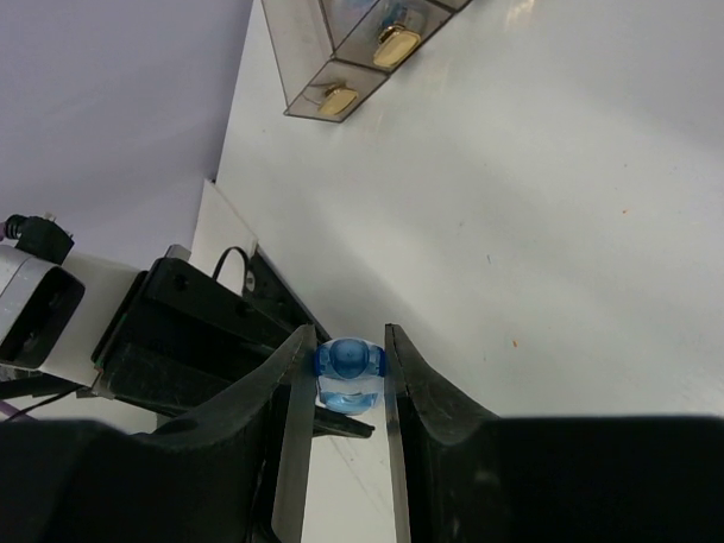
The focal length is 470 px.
Of the surface at (420,360) and the surface at (197,175), the lower depth value goes to the surface at (420,360).
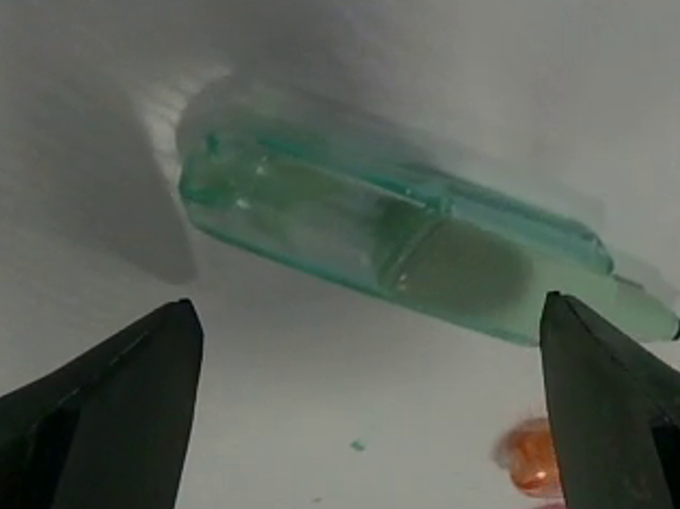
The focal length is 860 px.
Of the surface at (650,244) and the surface at (212,492), the lower depth value goes to the surface at (650,244).
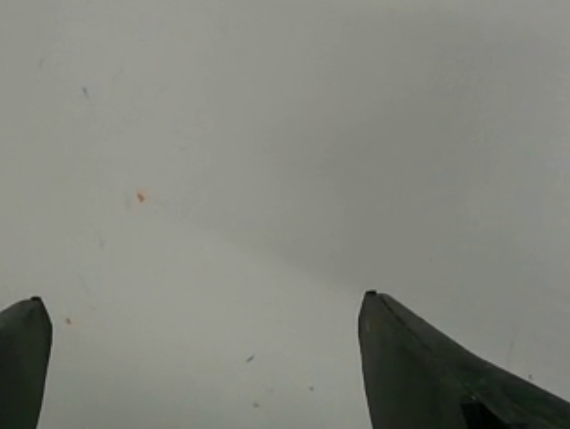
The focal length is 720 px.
Of the surface at (442,143) and the surface at (111,257), the lower depth value goes to the surface at (442,143).
